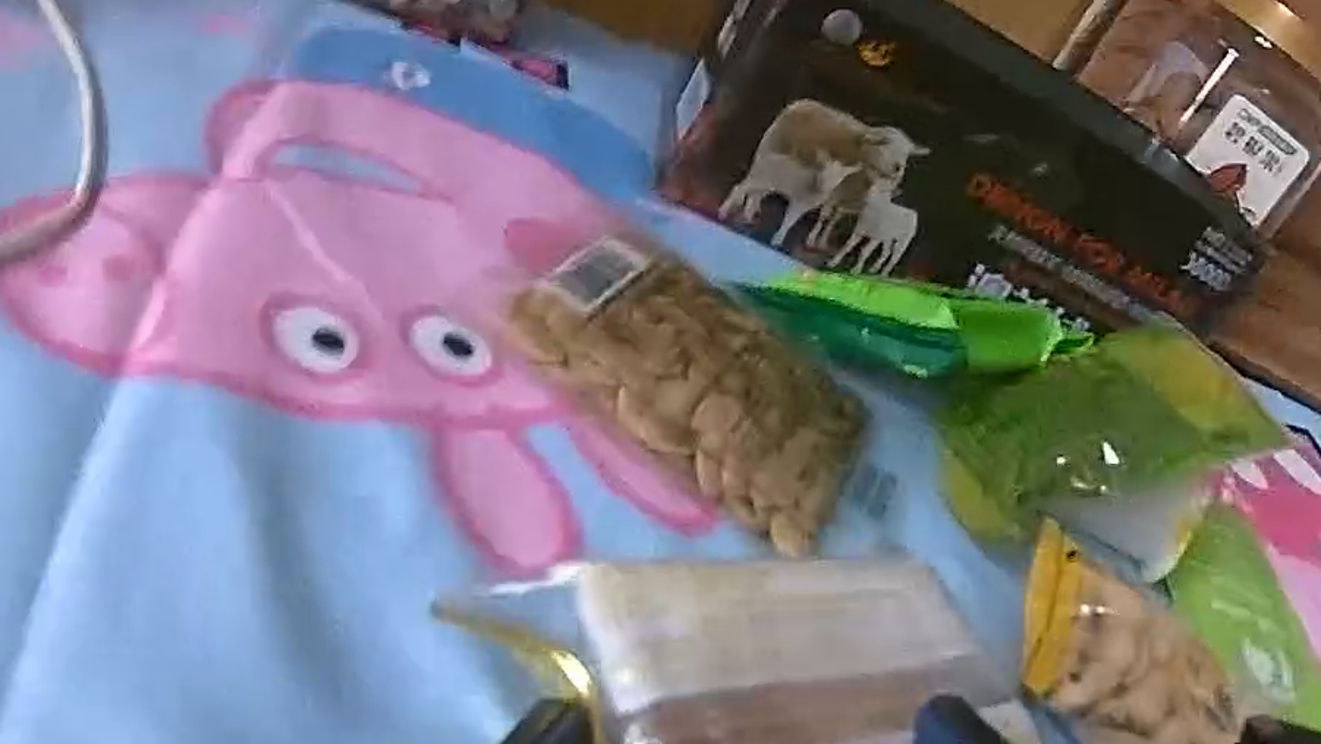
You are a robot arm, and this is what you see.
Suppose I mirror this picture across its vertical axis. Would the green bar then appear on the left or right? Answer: left
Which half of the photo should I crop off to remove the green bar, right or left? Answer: right
